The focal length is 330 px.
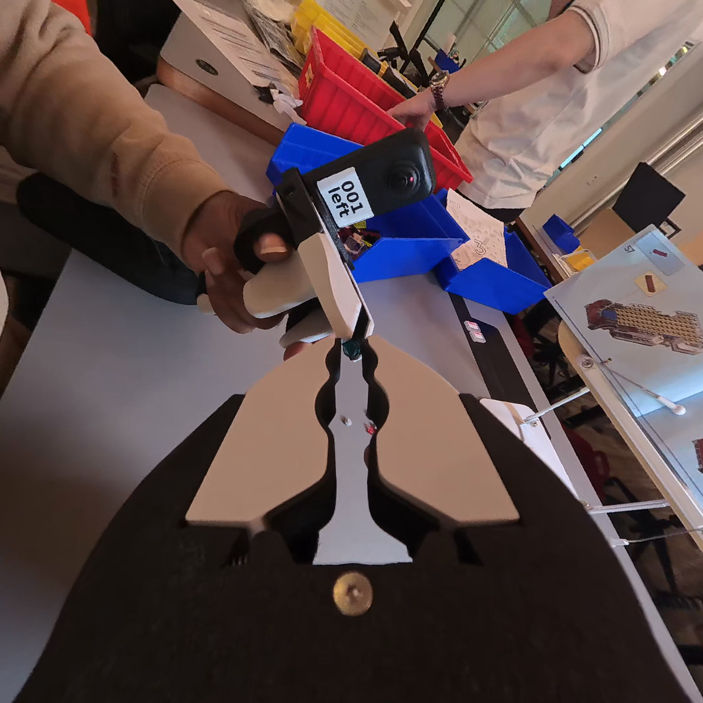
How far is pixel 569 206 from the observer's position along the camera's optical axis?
475.2 centimetres

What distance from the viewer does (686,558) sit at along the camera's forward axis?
7.282ft

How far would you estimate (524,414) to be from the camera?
0.563 m

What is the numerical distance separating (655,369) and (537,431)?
0.231 metres

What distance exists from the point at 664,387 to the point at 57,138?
60.4 centimetres

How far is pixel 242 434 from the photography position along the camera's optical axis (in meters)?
0.081

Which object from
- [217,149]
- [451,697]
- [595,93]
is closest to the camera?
[451,697]

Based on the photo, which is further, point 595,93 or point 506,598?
point 595,93

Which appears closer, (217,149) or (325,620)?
(325,620)

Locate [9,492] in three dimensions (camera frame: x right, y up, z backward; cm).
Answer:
(-19.7, -8.2, -18.8)

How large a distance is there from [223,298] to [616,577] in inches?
8.98

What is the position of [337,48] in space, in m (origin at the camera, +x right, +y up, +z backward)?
(-0.034, 0.697, -0.790)

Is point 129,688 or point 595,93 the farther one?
point 595,93

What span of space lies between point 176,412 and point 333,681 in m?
0.263

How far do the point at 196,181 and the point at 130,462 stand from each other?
213 millimetres

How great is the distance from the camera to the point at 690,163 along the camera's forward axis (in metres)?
3.873

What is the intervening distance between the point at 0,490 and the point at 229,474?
21.6cm

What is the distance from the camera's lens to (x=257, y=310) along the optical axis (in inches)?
6.84

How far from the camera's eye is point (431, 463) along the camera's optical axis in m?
0.074

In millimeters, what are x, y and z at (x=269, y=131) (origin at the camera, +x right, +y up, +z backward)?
(-146, 389, -603)

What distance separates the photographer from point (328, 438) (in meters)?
0.081

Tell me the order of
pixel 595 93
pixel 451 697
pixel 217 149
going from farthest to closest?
1. pixel 595 93
2. pixel 217 149
3. pixel 451 697

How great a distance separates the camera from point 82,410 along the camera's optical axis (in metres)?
0.230
